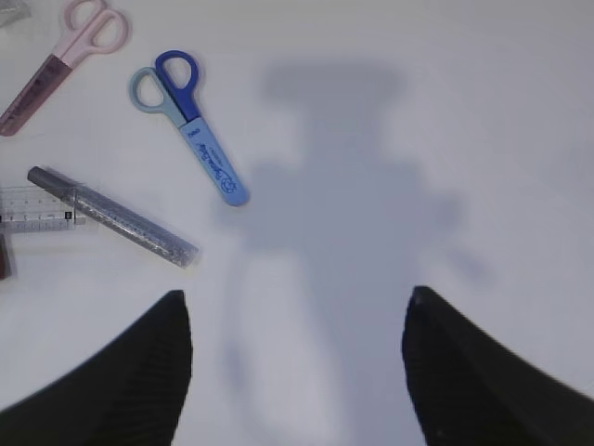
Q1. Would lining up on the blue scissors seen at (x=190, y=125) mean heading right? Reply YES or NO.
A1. NO

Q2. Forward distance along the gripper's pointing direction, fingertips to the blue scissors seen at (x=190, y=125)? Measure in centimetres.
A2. 21.7 cm

